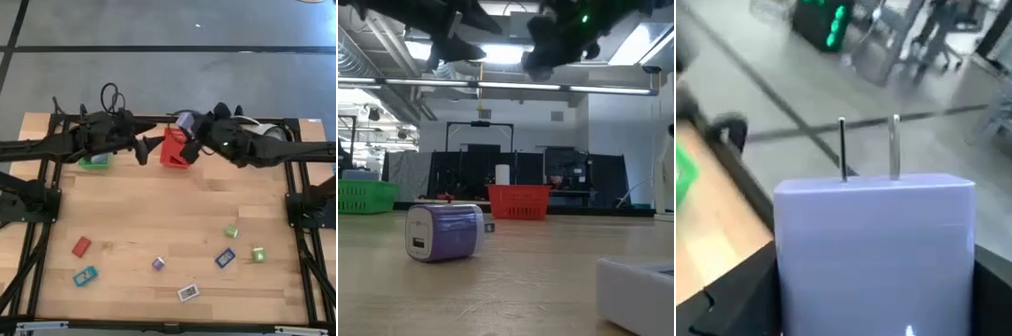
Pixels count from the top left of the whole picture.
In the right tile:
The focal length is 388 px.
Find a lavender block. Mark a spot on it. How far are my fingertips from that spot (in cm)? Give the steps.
Where the fingertips would meet: pixel (876, 257), depth ≈ 10.9 cm
Lavender block: pixel (875, 248), depth ≈ 8.5 cm
Forward = object depth − fingertip depth = 8.5 − 10.9 = -2.4 cm
Right of the fingertips ≈ -0.2 cm
Down from the fingertips ≈ -0.6 cm
Straight-line distance = √(forward² + right² + down²) = √((-2.4)² + (-0.2)² + (-0.6)²) = 2.5 cm
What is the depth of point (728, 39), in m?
2.938
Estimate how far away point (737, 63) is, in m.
2.706
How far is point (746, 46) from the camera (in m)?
2.975
